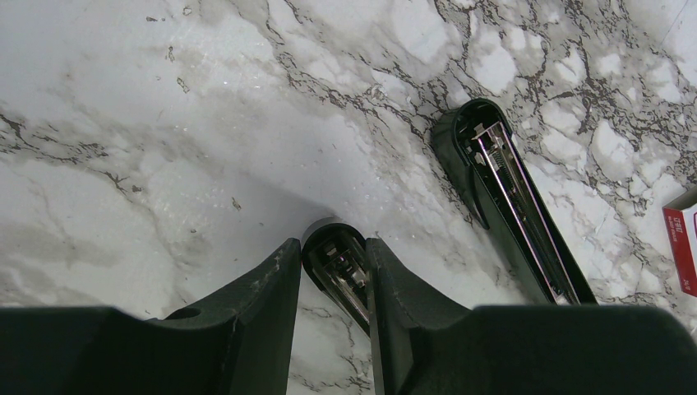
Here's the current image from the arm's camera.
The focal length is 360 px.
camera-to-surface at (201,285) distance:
16.4 cm
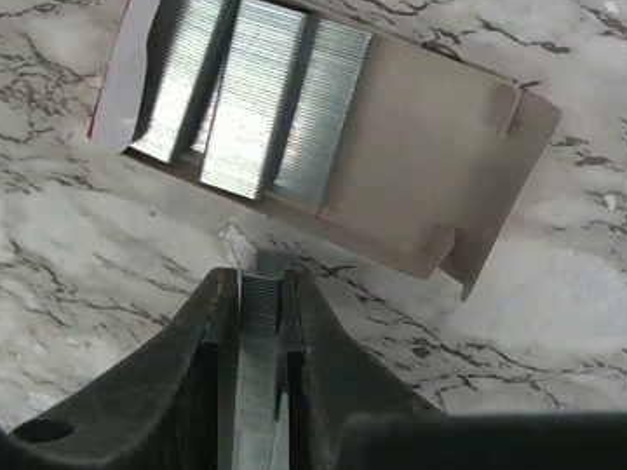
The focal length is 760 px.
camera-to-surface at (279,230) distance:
15.5 cm
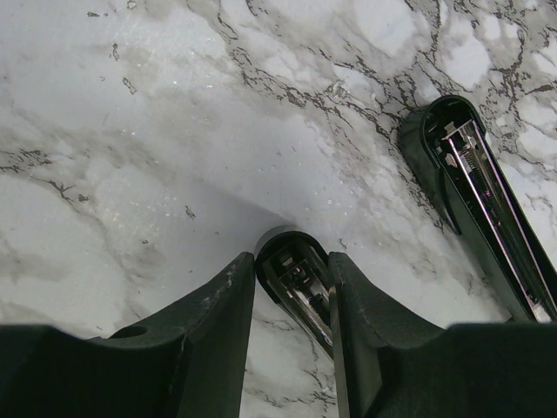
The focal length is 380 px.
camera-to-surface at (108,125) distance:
15.1 cm
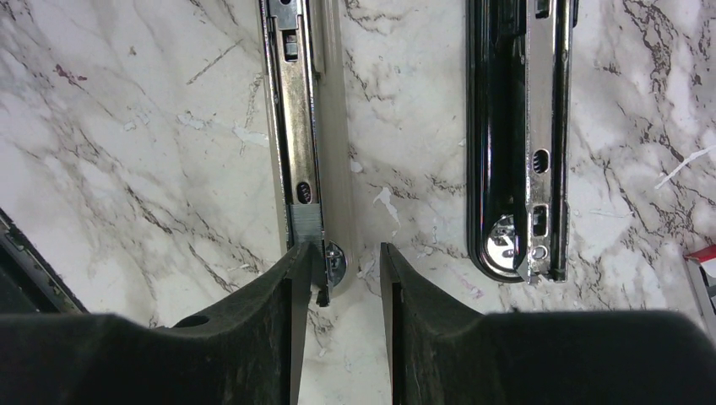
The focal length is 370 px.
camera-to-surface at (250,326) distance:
6.9 cm
